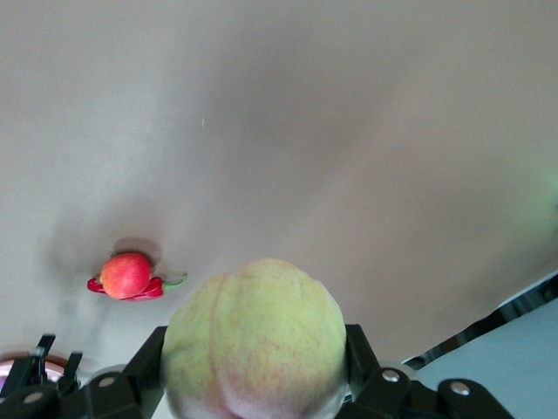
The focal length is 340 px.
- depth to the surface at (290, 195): 51.0 cm.
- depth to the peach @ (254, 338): 11.6 cm.
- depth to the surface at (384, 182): 49.8 cm.
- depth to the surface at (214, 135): 43.8 cm.
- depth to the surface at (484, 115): 43.1 cm.
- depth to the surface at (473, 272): 65.3 cm.
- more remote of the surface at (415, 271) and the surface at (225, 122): The surface at (415, 271).
